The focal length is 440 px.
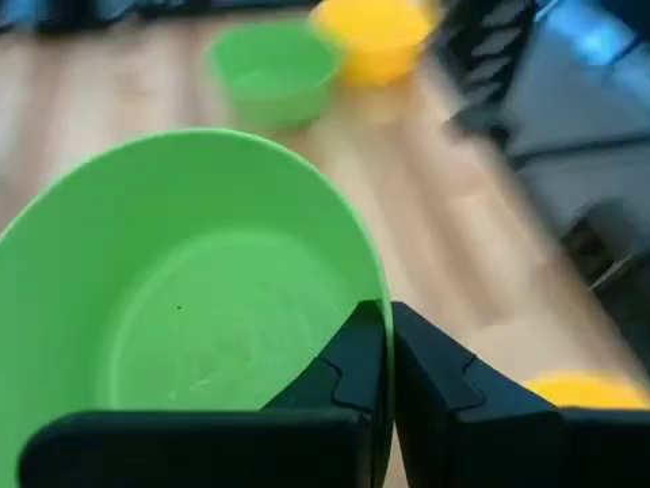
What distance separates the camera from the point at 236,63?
16.60 inches

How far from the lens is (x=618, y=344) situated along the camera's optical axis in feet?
0.88

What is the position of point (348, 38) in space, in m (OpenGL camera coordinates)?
(0.026, 0.219, -0.469)

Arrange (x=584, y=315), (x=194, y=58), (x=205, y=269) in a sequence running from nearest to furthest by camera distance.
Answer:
(x=205, y=269)
(x=584, y=315)
(x=194, y=58)

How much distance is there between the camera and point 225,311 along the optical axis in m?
0.14

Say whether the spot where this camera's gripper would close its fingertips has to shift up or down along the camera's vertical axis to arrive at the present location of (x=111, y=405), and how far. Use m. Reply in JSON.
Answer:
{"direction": "down", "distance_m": 0.032}

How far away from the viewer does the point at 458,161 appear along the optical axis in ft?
1.22

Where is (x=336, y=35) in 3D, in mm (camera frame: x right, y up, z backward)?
(12, 219, -462)

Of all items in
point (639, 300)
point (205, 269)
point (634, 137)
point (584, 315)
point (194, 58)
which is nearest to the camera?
point (205, 269)

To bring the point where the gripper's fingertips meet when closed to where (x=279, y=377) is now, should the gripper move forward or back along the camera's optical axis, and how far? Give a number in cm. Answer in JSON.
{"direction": "forward", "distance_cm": 2.6}

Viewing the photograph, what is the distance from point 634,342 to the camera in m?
0.26

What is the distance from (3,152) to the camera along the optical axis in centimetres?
37.3

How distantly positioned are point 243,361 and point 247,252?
35 mm

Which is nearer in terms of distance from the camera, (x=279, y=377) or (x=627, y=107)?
(x=279, y=377)

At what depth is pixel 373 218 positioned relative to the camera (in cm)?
33.1

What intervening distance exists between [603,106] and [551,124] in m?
0.28

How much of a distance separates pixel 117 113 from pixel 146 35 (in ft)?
0.47

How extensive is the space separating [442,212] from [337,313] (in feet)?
0.73

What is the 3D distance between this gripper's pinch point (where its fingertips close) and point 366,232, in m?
0.02

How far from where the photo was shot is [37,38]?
0.49 metres

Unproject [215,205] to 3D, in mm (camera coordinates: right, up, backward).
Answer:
(-35, 13, -145)

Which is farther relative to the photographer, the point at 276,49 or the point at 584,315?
the point at 276,49

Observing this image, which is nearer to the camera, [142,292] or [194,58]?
[142,292]

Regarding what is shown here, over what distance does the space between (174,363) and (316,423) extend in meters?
0.12

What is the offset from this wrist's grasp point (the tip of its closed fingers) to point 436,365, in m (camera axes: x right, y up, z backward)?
(0.003, 0.000, 0.038)

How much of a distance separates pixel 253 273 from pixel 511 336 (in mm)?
195

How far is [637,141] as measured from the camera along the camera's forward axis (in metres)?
1.55
